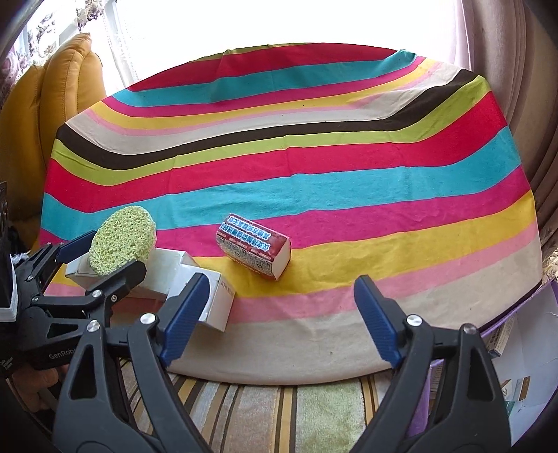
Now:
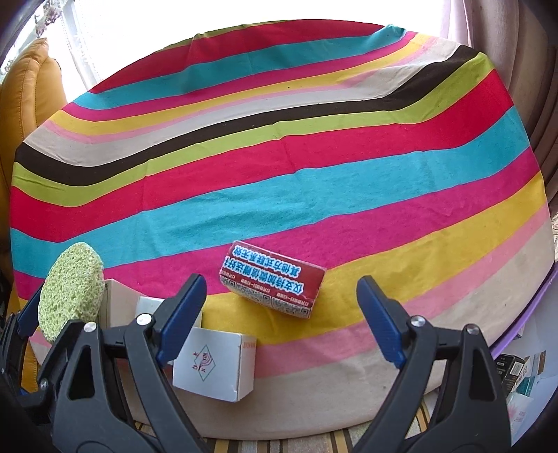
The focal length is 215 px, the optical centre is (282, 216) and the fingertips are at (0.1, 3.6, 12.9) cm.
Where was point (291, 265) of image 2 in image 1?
[264, 231]
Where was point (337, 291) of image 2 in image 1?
[305, 265]
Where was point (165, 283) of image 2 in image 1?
[176, 246]
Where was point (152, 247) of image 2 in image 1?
[171, 220]
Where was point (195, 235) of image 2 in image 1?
[206, 214]
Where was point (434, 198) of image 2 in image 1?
[407, 205]
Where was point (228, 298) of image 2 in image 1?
[221, 260]
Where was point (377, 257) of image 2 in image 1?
[342, 244]
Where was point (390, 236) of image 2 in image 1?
[357, 231]
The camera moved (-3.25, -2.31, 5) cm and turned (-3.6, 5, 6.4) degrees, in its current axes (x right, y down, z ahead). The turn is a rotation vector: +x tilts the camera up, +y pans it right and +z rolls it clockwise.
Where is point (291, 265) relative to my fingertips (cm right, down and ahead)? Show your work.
In image 1: (264, 231)
Lens distortion: small
With the camera's turn undone = (264, 231) rotated by (3.6, -5, -6.4) degrees = (246, 221)
Parallax in x = 246 - 291 = -45 px
Pixels from centre = 246 - 282 = -36 px
Depth = (focal length * move right - pixels from centre * move ahead) / parallax = (215 * (-3.25) - (-36) * 5) / (-45) = (-698.75 - (-180)) / (-45) = -518.75 / (-45) = 11.5 cm
Right of the camera = (x - centre x) * depth / focal length = (291 - 282) * 11.5 / 215 = 0.5 cm
Down from the camera = (y - centre y) * depth / focal length = (265 - 216) * 11.5 / 215 = 2.6 cm
Offset = (right, down, depth) - fingertips = (0.5, 2.6, 11.5) - (0.1, 3.6, 12.9) = (0.4, -1.0, -1.4) cm
Between the fingers? maybe
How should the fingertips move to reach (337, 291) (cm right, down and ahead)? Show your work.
In image 1: (305, 265)
Lens distortion: too large to triangulate
Estimated depth ≈ 14.3 cm
Right of the camera ≈ 3.9 cm
Down from the camera ≈ 5.3 cm
Offset = (right, down, depth) - fingertips = (3.9, 5.3, 14.3) - (0.1, 3.6, 12.9) = (3.8, 1.7, 1.4) cm
Between the fingers? no
